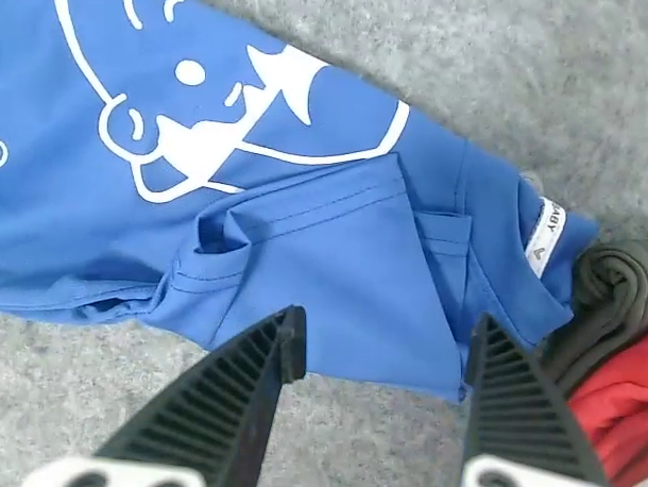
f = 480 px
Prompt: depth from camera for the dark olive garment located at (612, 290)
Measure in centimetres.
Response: 18.7 centimetres

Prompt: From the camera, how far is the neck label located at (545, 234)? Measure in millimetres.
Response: 196 millimetres

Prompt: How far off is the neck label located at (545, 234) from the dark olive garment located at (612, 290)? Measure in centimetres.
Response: 3.3 centimetres

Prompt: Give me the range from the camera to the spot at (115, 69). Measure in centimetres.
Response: 19.4 centimetres

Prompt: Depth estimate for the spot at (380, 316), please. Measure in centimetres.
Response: 20.6 centimetres

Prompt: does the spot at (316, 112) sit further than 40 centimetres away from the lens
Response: No

